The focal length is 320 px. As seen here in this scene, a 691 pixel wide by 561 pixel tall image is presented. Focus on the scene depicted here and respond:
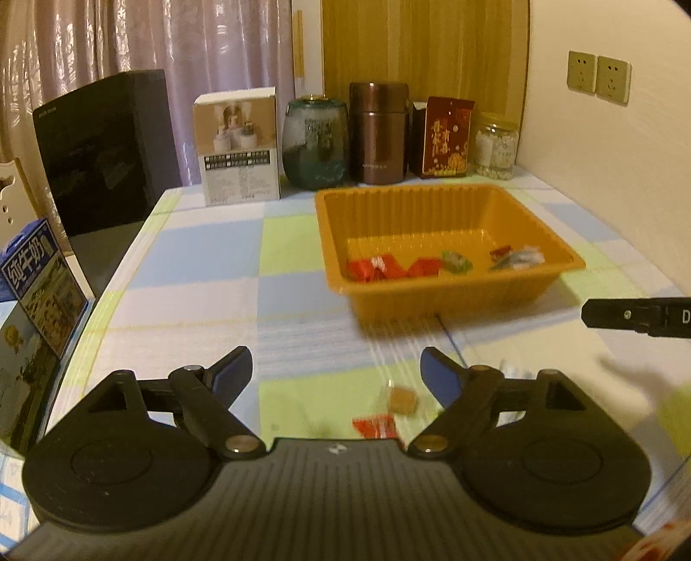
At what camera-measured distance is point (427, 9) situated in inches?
18.82

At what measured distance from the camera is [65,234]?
0.652 meters

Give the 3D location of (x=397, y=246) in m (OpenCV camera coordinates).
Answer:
(0.079, -0.034, 0.417)

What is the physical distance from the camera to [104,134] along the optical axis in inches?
21.48

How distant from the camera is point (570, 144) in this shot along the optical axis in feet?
1.739

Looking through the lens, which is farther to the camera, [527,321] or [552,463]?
[527,321]

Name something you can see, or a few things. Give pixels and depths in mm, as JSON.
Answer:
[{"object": "curtains", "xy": [143, 39], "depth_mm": 953}]

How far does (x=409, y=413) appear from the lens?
22.4 cm

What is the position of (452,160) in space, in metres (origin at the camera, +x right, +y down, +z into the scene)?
(0.233, -0.227, 0.596)

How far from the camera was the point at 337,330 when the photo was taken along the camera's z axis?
298 mm

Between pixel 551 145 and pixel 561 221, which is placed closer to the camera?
pixel 561 221

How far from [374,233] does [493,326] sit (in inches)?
8.07

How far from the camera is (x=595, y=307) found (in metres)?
0.161

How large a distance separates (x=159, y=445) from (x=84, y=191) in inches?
33.47

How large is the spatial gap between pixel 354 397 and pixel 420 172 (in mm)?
496

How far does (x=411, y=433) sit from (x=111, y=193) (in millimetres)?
801

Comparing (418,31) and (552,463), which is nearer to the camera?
(552,463)

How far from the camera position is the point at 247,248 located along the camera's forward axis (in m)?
0.411
